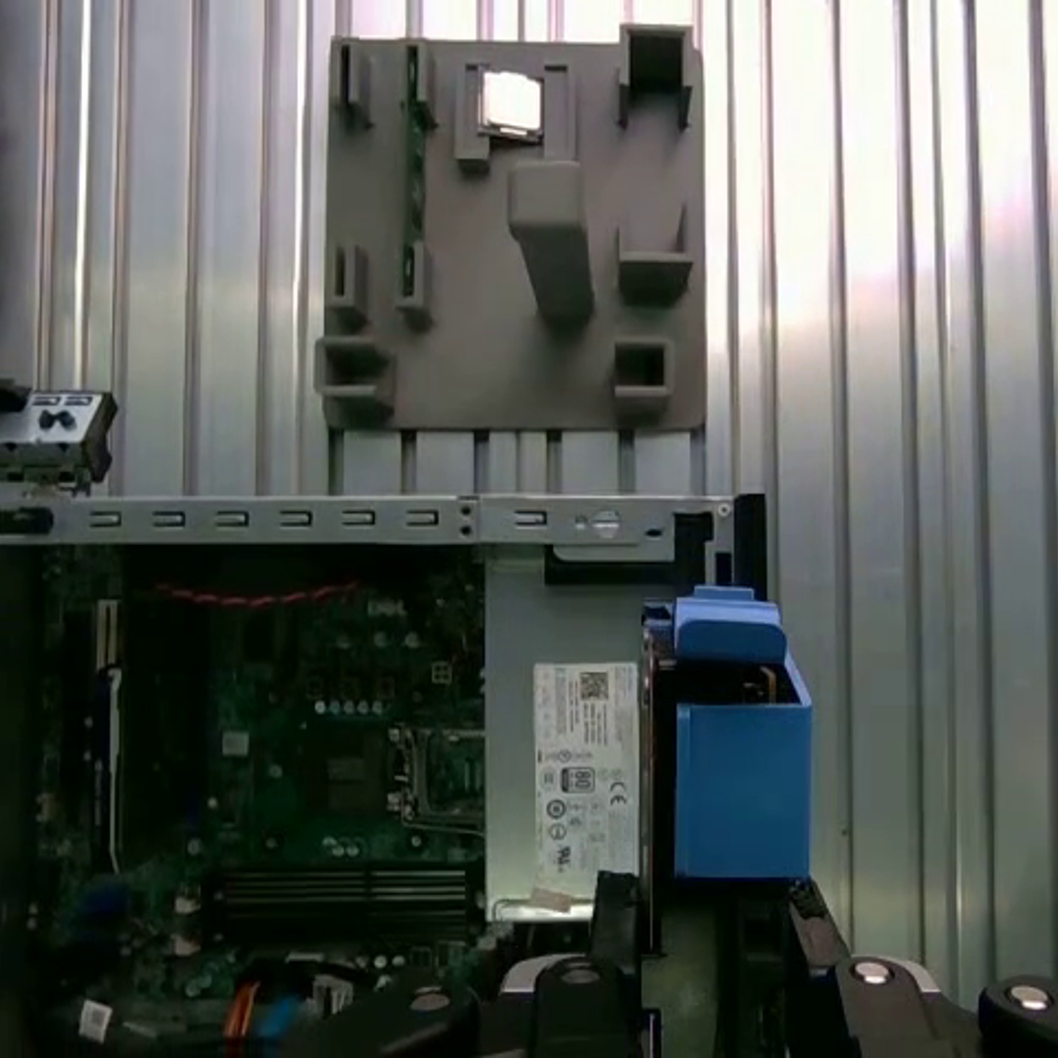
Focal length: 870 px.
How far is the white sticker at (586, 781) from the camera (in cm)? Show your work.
Physical size: about 8.4 cm
Edge pixels: (585, 664), (588, 895)
Apparent size = sqrt((588 - 585)^2 + (895 - 664)^2) = 231 px
Depth = focal length * physical size / apparent size = 870 * 8.4 / 231 = 31.6 cm
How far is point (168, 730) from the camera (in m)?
0.413
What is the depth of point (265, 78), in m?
0.479
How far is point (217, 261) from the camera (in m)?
0.472
